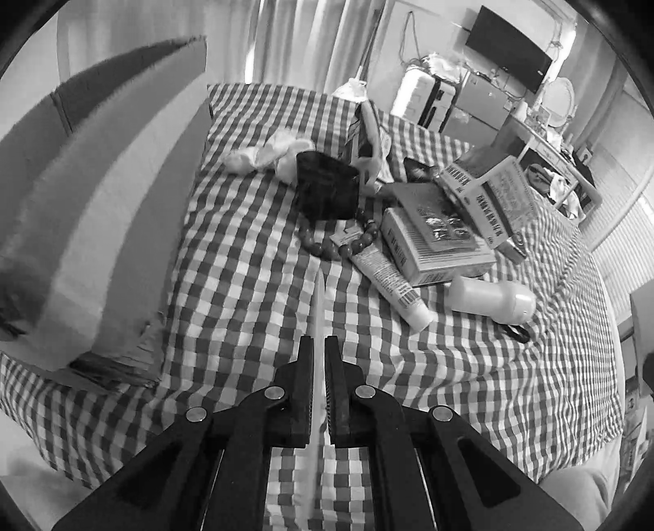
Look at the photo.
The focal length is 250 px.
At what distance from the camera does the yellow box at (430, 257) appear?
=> 192 millimeters
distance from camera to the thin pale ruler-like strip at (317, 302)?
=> 137 millimeters
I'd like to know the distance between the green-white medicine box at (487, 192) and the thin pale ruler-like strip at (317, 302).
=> 191 millimeters
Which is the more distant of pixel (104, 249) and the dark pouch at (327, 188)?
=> The dark pouch at (327, 188)
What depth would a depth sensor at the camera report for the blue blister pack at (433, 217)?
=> 207 millimeters
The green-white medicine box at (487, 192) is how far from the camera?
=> 186 millimeters
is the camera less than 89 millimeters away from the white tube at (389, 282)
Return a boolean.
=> False
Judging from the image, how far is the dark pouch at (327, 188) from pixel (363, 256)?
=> 65 millimeters
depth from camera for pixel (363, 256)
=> 209 millimeters
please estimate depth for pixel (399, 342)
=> 179 millimeters
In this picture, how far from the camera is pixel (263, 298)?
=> 177 millimeters
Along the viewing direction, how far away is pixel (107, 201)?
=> 69 millimeters
